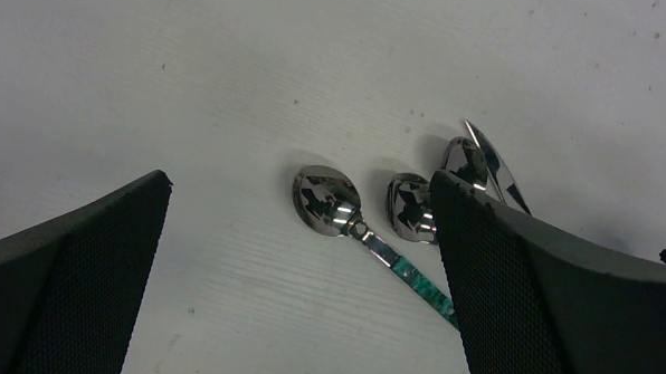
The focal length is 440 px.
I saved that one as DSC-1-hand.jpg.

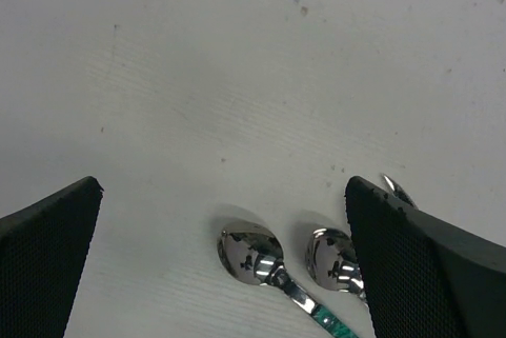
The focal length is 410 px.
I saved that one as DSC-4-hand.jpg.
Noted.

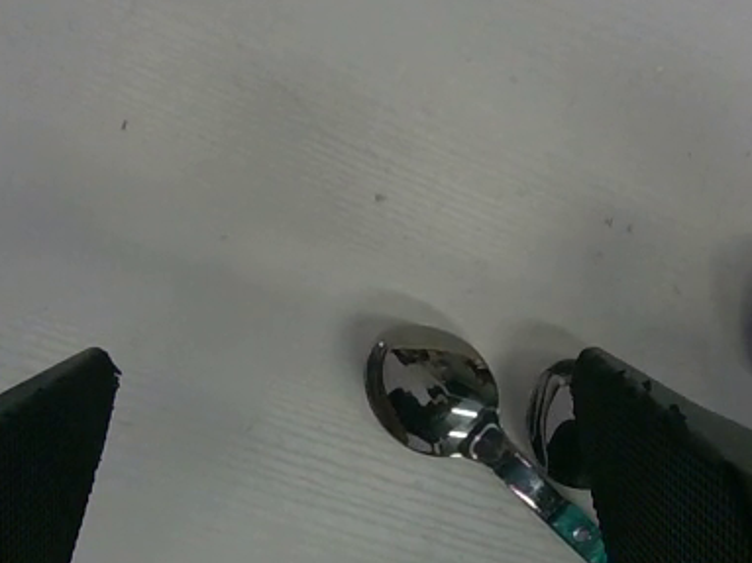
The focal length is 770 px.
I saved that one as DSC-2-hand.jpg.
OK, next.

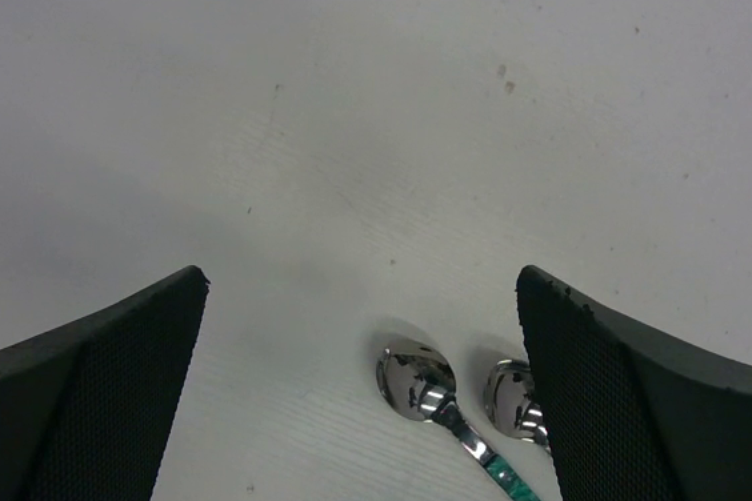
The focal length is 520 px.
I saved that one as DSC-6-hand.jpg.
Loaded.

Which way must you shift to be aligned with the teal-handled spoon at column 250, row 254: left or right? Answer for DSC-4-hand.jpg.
right

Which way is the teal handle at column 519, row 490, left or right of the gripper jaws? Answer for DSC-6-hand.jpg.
right

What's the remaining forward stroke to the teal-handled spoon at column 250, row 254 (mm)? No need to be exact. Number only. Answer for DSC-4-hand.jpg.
47

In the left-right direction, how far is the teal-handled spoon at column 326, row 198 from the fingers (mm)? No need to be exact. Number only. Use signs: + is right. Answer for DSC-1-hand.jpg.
14

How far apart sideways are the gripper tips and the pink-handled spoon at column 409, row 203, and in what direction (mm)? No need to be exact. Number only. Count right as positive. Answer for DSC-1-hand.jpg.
70

